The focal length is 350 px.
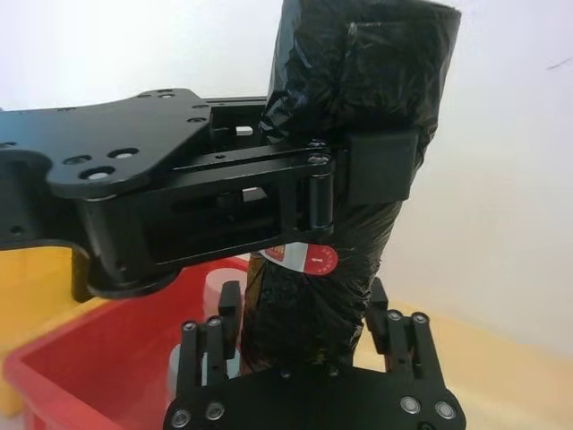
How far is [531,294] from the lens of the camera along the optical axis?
0.36 metres

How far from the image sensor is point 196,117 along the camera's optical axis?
9.6cm

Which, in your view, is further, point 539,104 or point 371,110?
point 539,104

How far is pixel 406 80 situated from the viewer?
8.5 cm

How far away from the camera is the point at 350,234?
0.332ft

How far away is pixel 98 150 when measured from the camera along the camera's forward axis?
0.241 feet

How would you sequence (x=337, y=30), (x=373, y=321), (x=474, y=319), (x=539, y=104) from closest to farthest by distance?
(x=337, y=30)
(x=373, y=321)
(x=539, y=104)
(x=474, y=319)

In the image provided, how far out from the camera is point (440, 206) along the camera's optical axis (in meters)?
0.38

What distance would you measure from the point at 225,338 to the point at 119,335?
0.719 ft

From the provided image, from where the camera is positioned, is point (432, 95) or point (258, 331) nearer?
point (432, 95)

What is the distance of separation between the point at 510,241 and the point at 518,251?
0.50 inches

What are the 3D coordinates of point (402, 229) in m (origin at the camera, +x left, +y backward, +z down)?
(-0.132, -0.407, 0.017)

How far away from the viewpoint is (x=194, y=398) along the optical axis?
103 millimetres

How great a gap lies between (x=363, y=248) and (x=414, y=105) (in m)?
0.05

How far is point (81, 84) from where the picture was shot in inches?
22.90

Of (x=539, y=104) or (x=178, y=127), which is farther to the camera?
(x=539, y=104)

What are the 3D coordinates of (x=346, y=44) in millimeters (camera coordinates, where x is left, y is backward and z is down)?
(-15, -91, -44)

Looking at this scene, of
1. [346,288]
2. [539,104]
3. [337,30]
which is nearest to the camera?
[337,30]

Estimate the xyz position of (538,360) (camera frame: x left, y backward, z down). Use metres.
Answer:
(-0.247, -0.344, 0.143)

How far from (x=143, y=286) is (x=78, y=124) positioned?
0.164ft

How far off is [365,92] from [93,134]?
66 millimetres

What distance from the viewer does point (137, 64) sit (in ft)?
1.71

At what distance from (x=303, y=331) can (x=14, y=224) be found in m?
0.09
